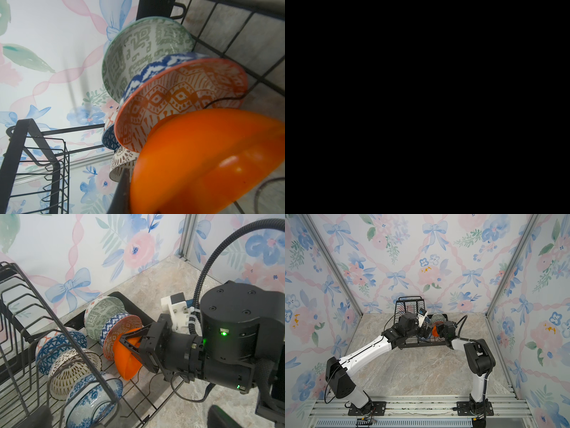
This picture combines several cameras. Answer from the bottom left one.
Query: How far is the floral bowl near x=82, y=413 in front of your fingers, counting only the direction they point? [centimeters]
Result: Approximately 15 cm.
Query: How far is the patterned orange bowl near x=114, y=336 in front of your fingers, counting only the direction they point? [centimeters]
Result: Approximately 24 cm.
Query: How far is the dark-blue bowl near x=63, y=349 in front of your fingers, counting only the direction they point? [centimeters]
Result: Approximately 21 cm.
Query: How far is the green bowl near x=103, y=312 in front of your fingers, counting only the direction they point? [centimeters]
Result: Approximately 29 cm.
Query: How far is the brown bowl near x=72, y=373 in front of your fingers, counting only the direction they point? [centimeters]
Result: Approximately 23 cm.
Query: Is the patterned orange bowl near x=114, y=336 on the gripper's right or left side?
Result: Left.
